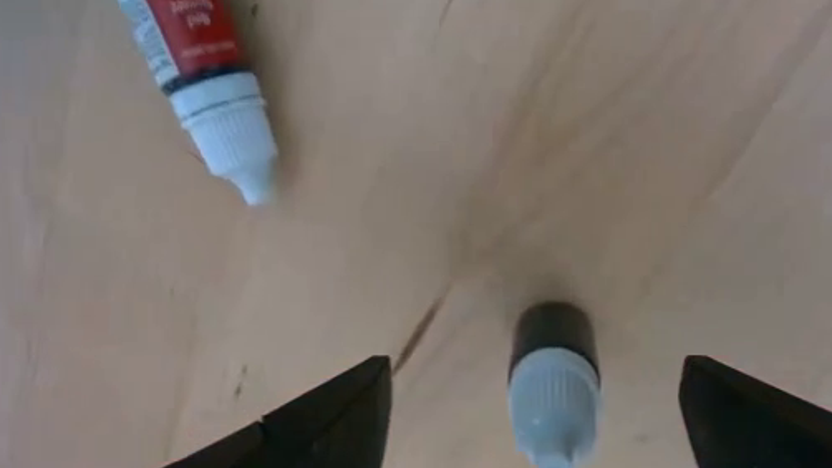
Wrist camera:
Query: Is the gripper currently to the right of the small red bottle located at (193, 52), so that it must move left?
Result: Yes
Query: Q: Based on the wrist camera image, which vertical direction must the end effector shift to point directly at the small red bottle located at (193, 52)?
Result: up
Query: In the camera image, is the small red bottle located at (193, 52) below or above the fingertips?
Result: Above
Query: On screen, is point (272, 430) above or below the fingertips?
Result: Below
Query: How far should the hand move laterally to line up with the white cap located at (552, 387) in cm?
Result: 0.5 right
